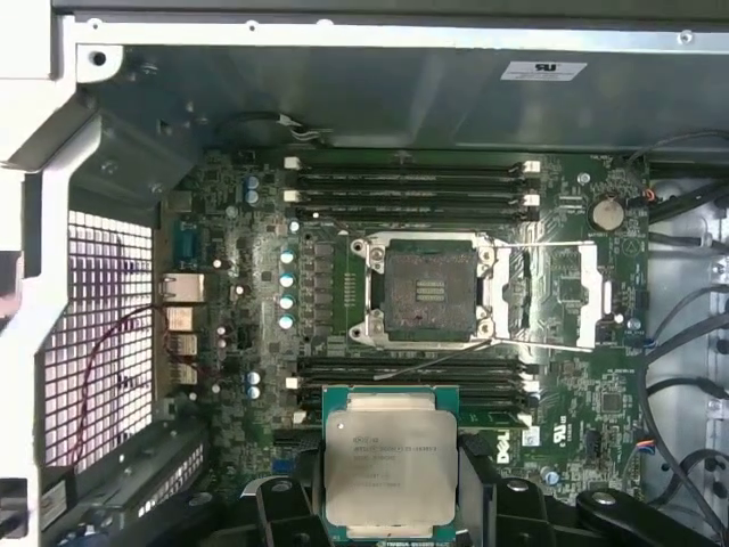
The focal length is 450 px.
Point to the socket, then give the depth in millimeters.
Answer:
(427,288), 292 millimeters

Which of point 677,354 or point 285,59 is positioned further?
point 677,354

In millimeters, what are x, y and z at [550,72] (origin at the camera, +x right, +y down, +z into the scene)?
(77, -85, 182)

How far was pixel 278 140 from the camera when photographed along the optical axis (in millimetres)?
281

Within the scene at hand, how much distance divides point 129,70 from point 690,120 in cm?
26.5

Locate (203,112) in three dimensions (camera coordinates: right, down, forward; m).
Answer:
(-0.081, -0.086, 0.229)

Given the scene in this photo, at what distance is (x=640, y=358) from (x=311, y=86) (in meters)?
0.267

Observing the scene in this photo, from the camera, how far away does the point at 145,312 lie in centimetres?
24.9

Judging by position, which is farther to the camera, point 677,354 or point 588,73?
point 677,354

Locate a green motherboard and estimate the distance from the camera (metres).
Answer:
(229,228), 0.294 metres

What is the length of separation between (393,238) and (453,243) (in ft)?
0.128

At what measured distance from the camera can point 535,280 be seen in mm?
295

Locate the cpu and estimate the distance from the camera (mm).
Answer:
(390, 462), 147 mm

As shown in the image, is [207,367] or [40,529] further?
[207,367]

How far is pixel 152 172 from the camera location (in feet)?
0.699

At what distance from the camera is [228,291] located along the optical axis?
0.293 metres

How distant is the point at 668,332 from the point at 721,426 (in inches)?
2.96

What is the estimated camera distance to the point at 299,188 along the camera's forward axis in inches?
11.09

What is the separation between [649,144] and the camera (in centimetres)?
27.6

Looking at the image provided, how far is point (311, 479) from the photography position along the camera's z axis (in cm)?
11.9
